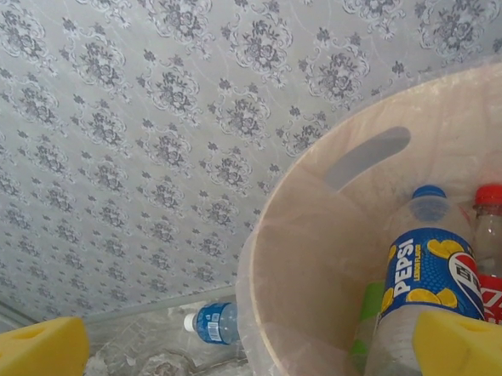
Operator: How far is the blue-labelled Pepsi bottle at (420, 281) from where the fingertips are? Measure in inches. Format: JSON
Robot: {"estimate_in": 5.8}
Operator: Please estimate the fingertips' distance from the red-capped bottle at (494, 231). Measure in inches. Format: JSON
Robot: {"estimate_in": 11.0}
